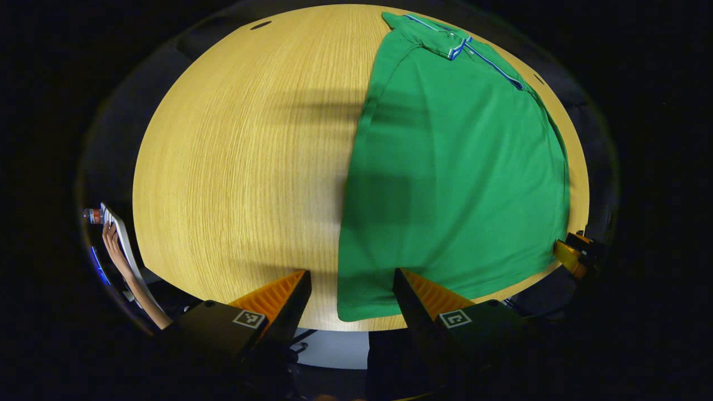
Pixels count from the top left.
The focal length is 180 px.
Operator: Estimate the distance from the camera to point (289, 189). Use centimeters.
Robot: 16.4 centimetres
Operator: distance camera point (311, 200)
Use centimeters.
Robot: 16.5 centimetres
Operator: How far would I have to move to get from point (232, 218) to point (268, 256) in a straight line? Use centimeters.
Robot: 6.3 centimetres
Operator: Estimate depth: point (264, 204). Use centimeters.
Robot: 16.3 centimetres
